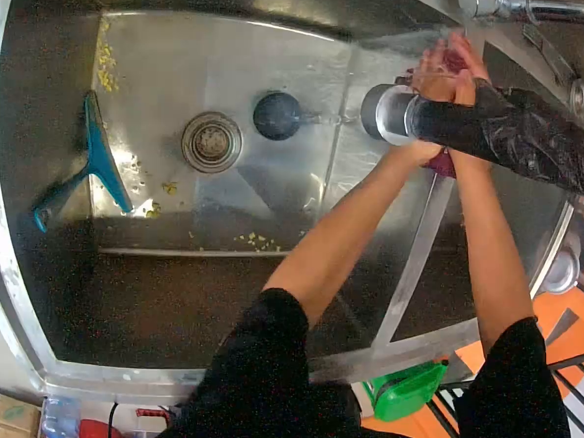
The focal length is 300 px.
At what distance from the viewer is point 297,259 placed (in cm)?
29.7

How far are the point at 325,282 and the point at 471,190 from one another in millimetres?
201

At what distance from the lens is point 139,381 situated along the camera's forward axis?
14.15 inches

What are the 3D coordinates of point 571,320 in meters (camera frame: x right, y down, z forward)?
(1.167, 0.440, 0.793)

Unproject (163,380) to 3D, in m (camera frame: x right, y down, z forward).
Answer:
(-0.192, 0.240, 0.372)

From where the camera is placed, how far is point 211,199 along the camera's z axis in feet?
1.956

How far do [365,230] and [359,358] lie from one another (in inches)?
11.29

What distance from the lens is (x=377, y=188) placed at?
311 mm

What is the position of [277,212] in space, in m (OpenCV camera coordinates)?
(-0.032, -0.013, 0.659)

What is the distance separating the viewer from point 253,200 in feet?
2.073

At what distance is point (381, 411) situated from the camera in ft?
4.262

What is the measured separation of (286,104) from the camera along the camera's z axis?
1.753 feet

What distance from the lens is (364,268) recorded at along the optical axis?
416mm

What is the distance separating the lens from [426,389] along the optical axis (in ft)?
4.382
